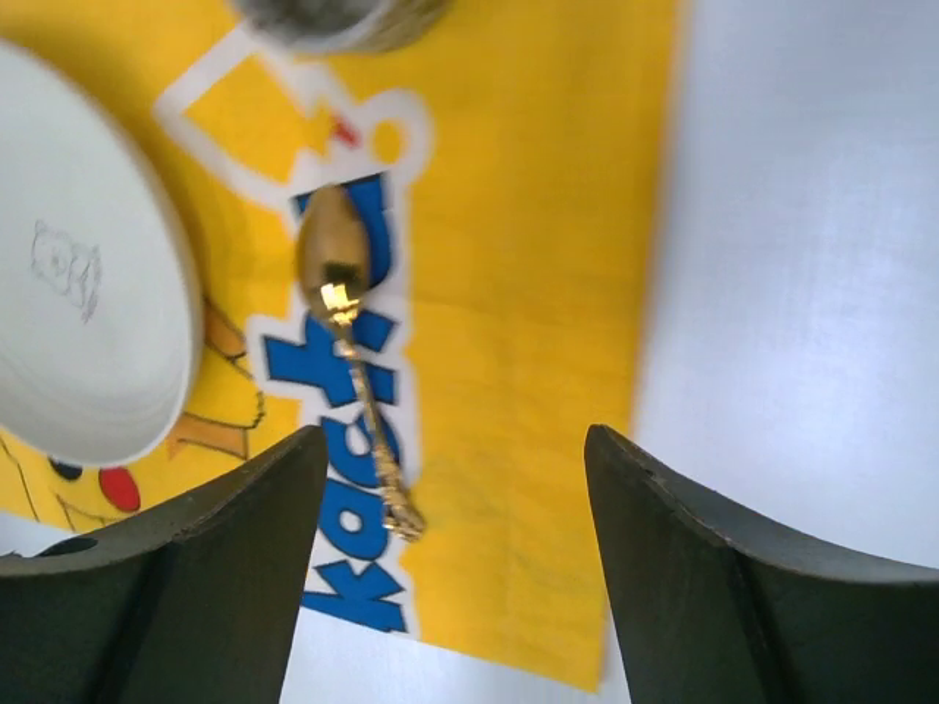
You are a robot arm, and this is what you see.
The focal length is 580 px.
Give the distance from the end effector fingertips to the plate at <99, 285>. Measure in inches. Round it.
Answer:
9 inches
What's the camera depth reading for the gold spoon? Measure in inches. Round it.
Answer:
9 inches
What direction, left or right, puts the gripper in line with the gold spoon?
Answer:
Left
